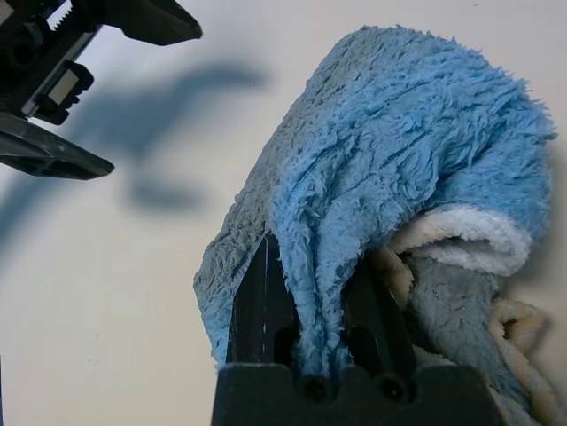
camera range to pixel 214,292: 107mm
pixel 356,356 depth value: 78mm
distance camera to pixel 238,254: 107mm
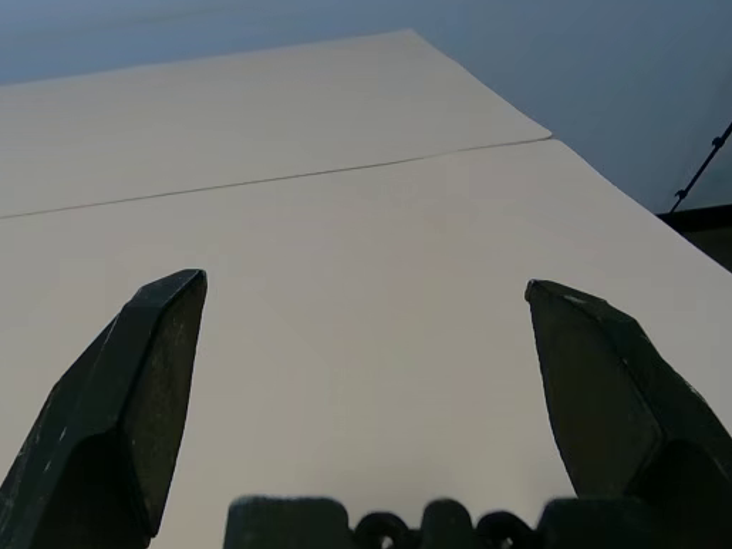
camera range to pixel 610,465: 92mm
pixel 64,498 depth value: 65mm
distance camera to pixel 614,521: 64mm
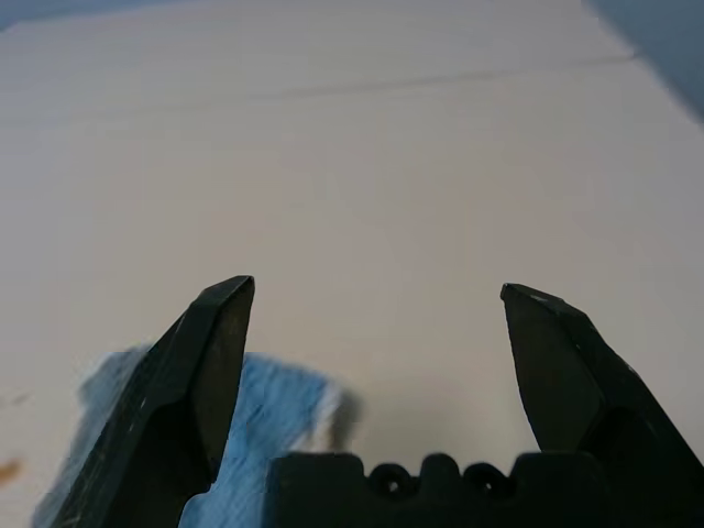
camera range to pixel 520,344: 111mm
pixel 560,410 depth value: 91mm
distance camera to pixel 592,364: 84mm
